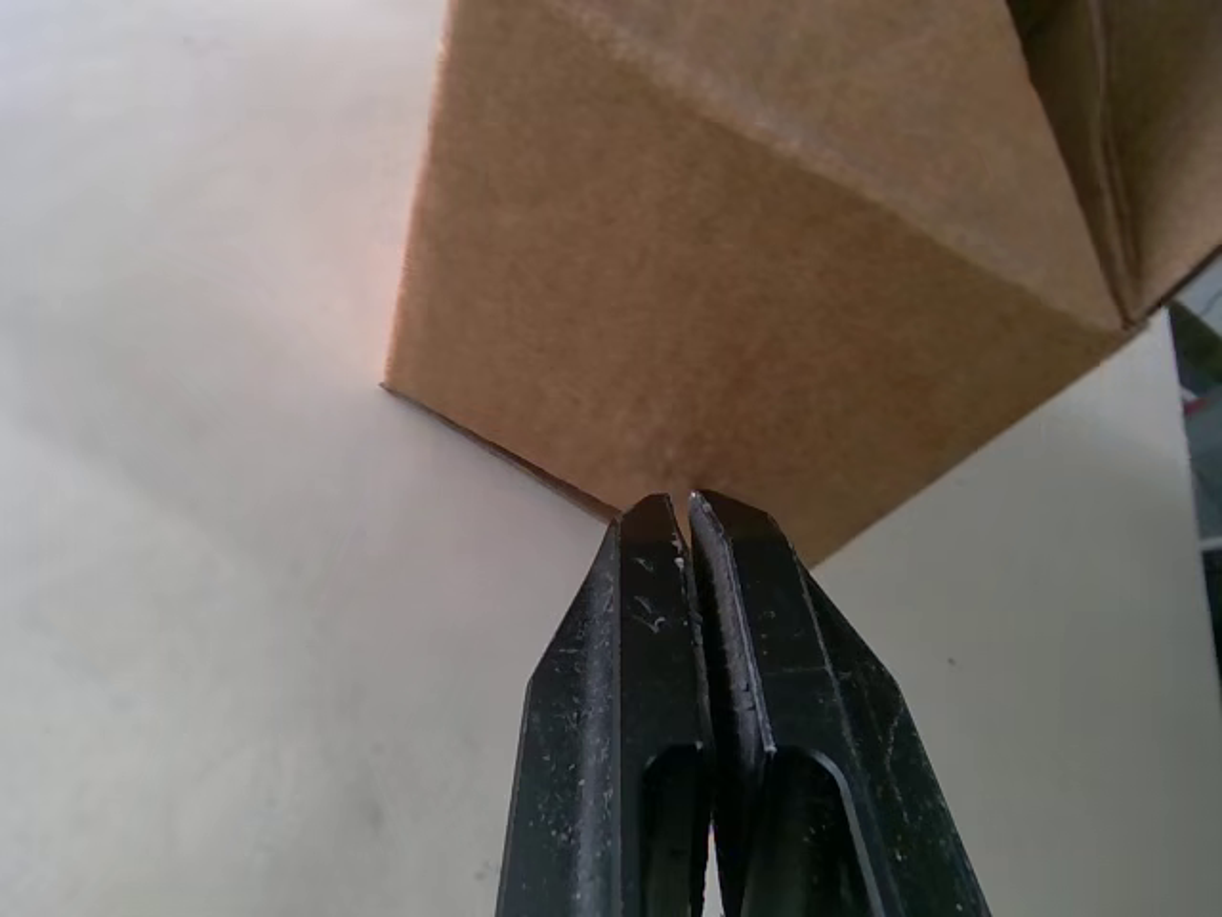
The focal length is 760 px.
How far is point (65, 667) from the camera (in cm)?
8.0
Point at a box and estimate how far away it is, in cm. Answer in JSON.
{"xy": [770, 253], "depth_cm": 6.8}
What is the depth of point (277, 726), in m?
0.085
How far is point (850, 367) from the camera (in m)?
0.076
